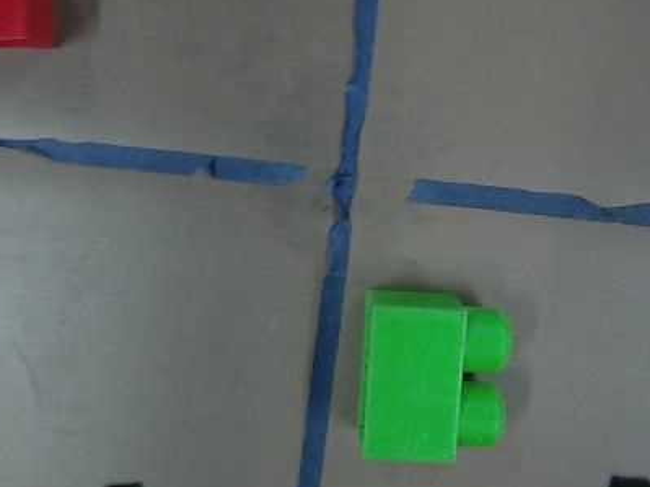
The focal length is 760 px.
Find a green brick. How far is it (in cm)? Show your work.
Location: (422, 411)
Endpoints: (430, 461), (440, 294)
Size in the image = √((440 - 430)² + (461 - 294)²) = 167 px
True size ≈ 6.6 cm
Distance from the camera = focal length · true size / size in the image = 760 · 6.6 / 167 = 30.0 cm
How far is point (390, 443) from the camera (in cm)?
29.9
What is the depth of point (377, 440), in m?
0.299
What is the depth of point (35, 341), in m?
0.331
